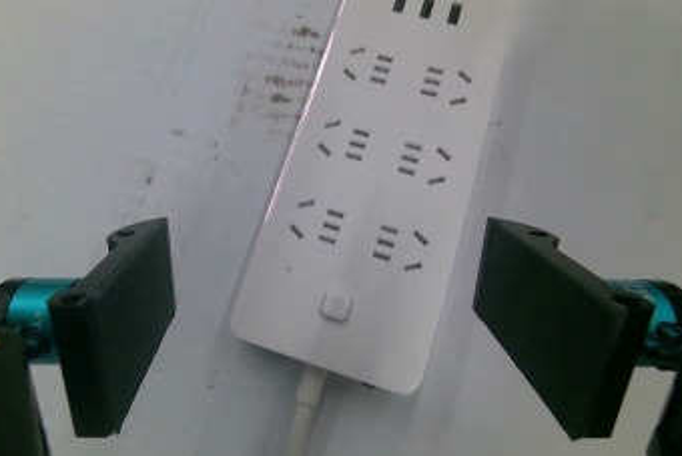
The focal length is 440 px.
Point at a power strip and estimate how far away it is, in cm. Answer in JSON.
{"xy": [374, 189], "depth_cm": 19.9}
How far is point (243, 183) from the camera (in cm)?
23.5
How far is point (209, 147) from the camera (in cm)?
24.2
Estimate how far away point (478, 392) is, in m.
0.202
